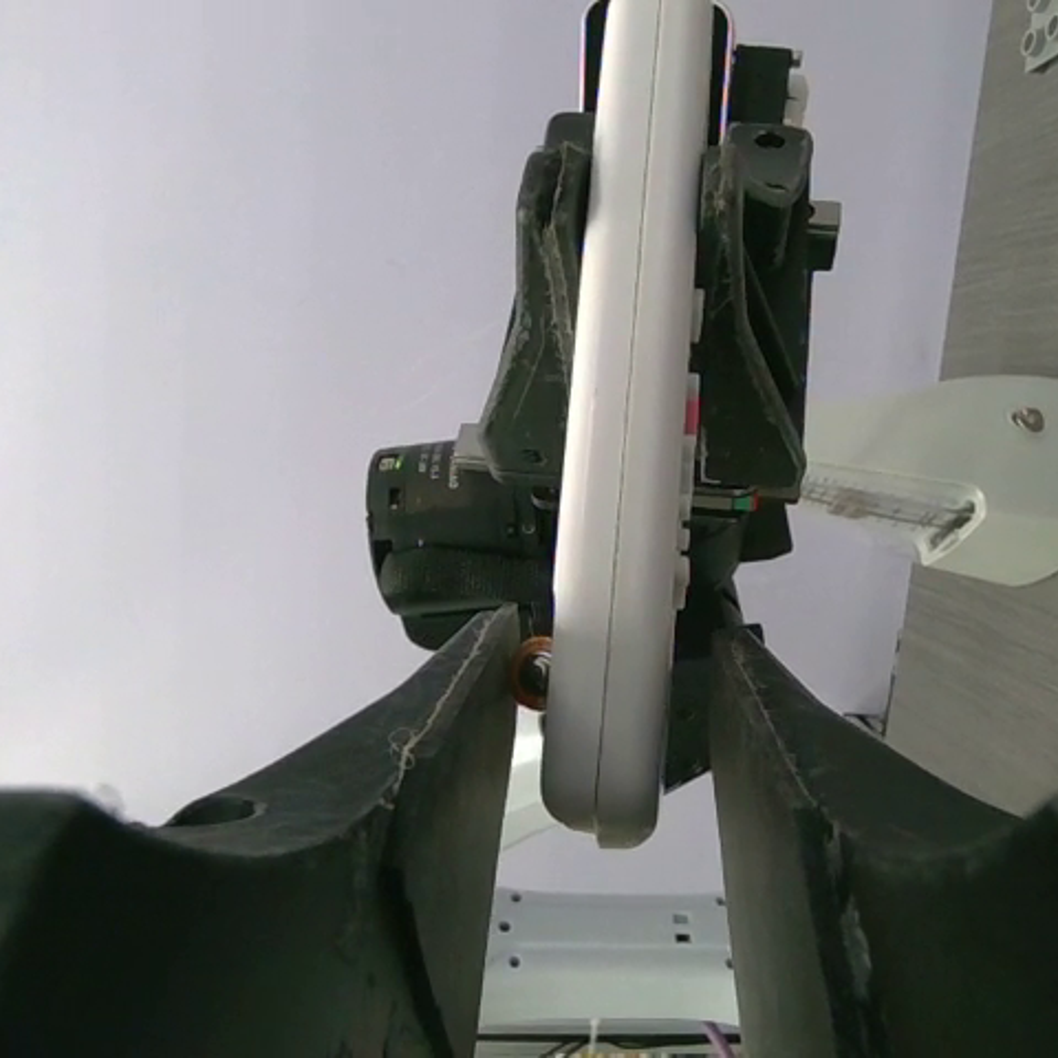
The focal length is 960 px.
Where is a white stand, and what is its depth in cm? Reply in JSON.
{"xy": [946, 463], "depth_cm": 52.5}
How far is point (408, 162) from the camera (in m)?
0.71
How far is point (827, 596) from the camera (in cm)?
82.4
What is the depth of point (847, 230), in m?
0.77
